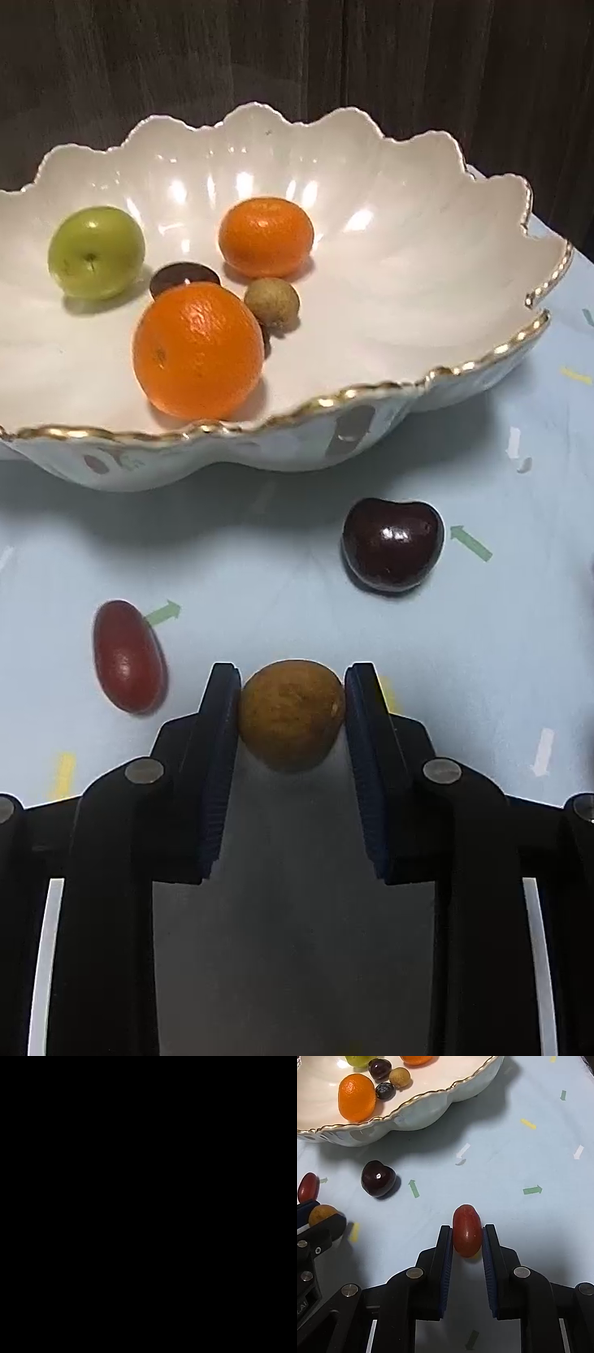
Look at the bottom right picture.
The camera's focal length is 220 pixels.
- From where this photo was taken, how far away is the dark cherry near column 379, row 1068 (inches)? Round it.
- Seen from the camera, the dark cherry near column 379, row 1068 lies at a depth of 8 inches.
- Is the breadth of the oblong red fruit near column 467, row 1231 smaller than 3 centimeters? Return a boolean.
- true
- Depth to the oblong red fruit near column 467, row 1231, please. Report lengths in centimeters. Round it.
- The estimated depth of the oblong red fruit near column 467, row 1231 from the camera is 11 centimeters.
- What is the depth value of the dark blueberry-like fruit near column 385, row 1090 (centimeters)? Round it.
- The camera sees the dark blueberry-like fruit near column 385, row 1090 at a depth of 20 centimeters.
